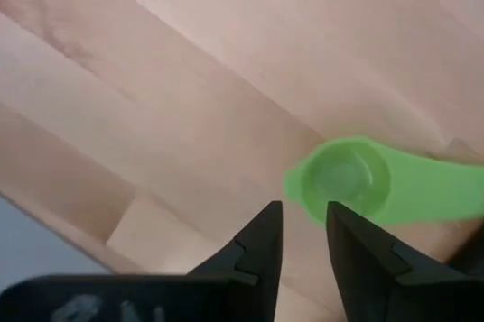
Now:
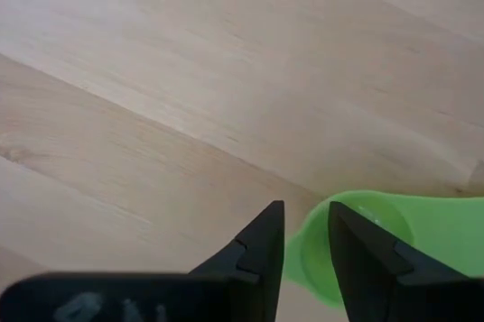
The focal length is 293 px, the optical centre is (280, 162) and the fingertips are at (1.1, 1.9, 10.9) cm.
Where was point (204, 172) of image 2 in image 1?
[232, 100]
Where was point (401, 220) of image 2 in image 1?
[384, 167]
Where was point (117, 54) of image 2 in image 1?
out of view
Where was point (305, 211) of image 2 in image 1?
[309, 148]
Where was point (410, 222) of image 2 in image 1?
[391, 170]
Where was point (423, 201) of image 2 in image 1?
[404, 155]
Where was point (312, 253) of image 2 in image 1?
[310, 186]
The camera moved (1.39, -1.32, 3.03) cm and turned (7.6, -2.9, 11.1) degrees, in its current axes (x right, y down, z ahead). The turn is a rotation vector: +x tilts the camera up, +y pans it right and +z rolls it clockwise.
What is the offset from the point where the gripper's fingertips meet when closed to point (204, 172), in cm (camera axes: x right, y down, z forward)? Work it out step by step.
In image 1: (232, 100)
Lens distortion: small
Without the rotation = (232, 100) rotated by (-7.6, 2.9, -11.1) degrees = (241, 148)
Parallax in x = 241 − 204 = 37 px
Pixels from centre = 241 − 280 = -39 px
Depth = (focal length × move right − pixels from centre × move ahead) / parallax = (293 × 1.39 − (-39) × 3.03) / 37 = (407.27 − (-118.17)) / 37 = 525.44 / 37 = 14.2 cm
Right of the camera = (x − centre x) × depth / focal length = (204 − 280) × 14.2 / 293 = -3.7 cm
Down from the camera = (y − centre y) × depth / focal length = (172 − 162) × 14.2 / 293 = 0.5 cm
From the fingertips = (right, down, depth) − fingertips = (-3.7, 0.5, 14.2) − (1.1, 1.9, 10.9) = (-4.8, -1.4, 3.3) cm
Would closing now pinch that exact spot? no
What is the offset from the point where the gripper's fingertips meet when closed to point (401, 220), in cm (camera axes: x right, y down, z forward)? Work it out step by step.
In image 1: (384, 167)
Lens distortion: small
Without the rotation = (384, 167) rotated by (-7.6, 2.9, -11.1) degrees = (404, 184)
Parallax in y = 184 − 220 = -36 px
Pixels from centre = 184 − 162 = 22 px
Depth = (focal length × move down − pixels from centre × move ahead) / parallax = (293 × (-1.32) − 22 × 3.03) / (-36) = (-386.76 − 66.66) / (-36) = -453.42 / (-36) = 12.6 cm
Right of the camera = (x − centre x) × depth / focal length = (401 − 280) × 12.6 / 293 = 5.2 cm
Down from the camera = (y − centre y) × depth / focal length = (220 − 162) × 12.6 / 293 = 2.5 cm
From the fingertips = (right, down, depth) − fingertips = (5.2, 2.5, 12.6) − (1.1, 1.9, 10.9) = (4.1, 0.6, 1.7) cm
Would closing now pinch that exact spot? maybe
